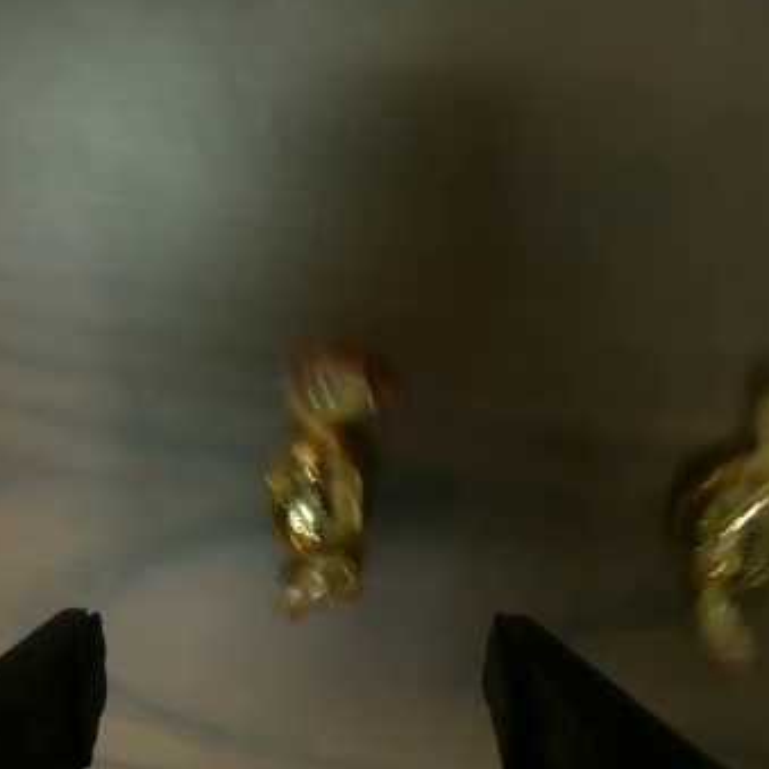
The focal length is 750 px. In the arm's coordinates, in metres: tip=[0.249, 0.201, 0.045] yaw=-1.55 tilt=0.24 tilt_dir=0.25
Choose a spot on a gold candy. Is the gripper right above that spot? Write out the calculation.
Gold candy: at (320, 484)
Spot straight below the gripper: (323, 479)
Gap right in the picture ~ 0.000 m
Gap up in the picture ~ -0.001 m
Picture right, in the arm's axes = (cos(yaw), sin(yaw)) = (cos(-1.55), sin(-1.55)) = (0.021, -1.000)
Picture up, in the arm's axes = (-sin(yaw), cos(yaw)) = (1.000, 0.021)
Move = gap right * picture right + gap up * picture up = 0.000 * (0.021, -1.000) + (-0.001) * (1.000, 0.021) = (-0.001, 0.000) m
Goal = tip + move = (0.249, 0.201) + (-0.001, 0.000) = (0.248, 0.201) m
Length of the move = sqrt((-0.001)**2 + 0.000**2) = 0.001 m
Lined up (within 0.02 m)? 0.001 < 0.02, so yes
